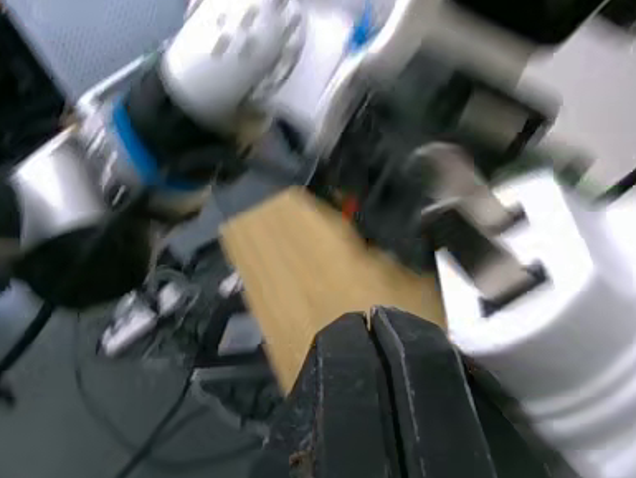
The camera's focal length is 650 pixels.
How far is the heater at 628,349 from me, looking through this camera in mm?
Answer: 73 mm
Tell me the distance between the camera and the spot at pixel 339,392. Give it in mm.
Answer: 71 mm
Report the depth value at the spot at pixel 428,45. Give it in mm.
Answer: 197 mm
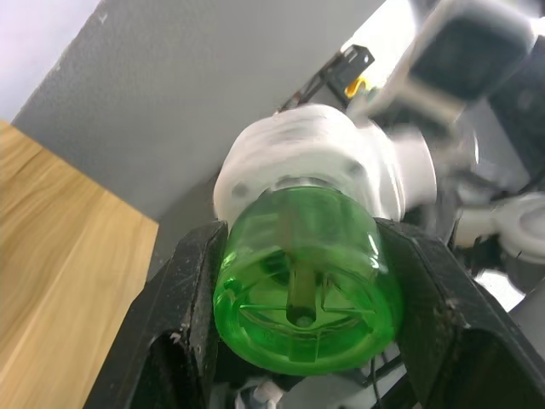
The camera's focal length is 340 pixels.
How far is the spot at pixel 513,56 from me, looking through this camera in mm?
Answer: 146 mm
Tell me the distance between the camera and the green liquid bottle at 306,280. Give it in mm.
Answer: 75 mm
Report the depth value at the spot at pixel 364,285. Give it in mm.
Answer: 72 mm
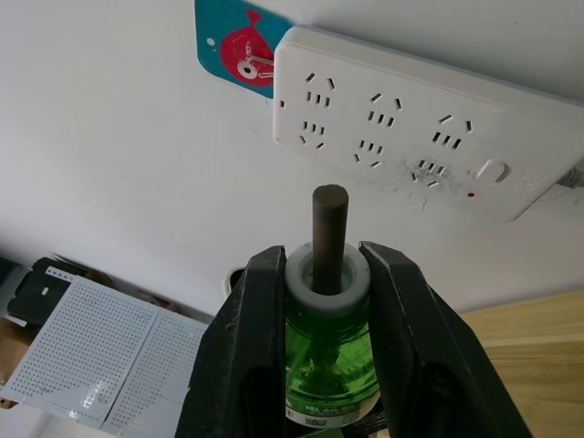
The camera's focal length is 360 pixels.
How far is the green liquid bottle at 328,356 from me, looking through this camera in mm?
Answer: 89 mm
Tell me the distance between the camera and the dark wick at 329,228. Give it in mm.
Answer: 77 mm
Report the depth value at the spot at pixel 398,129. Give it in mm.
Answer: 225 mm
